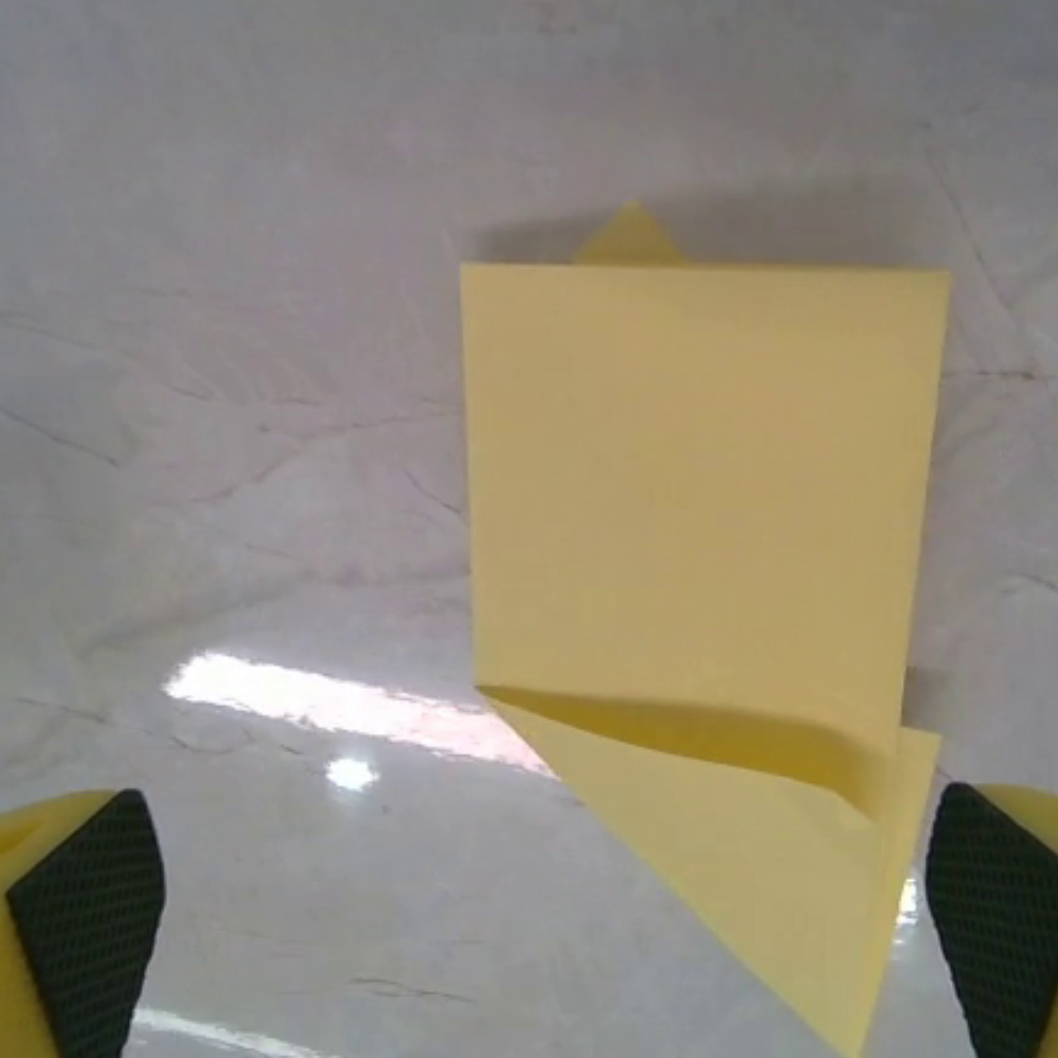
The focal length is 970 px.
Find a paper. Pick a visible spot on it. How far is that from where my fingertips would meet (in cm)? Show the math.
Where the fingertips would meet: pixel (542, 836), depth ≈ 9.3 cm
Paper: pixel (699, 544), depth ≈ 21.0 cm
Ahead = object depth - fingertip depth = 21.0 - 9.3 = 11.7 cm
Right of the fingertips ≈ 3.6 cm
Down from the fingertips ≈ -2.0 cm
Distance = √(ahead² + right² + down²) = √(11.7² + 3.6² + (-2.0)²) = 12.4 cm
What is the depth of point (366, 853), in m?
0.25
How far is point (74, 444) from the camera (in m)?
0.23
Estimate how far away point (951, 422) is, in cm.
21.2
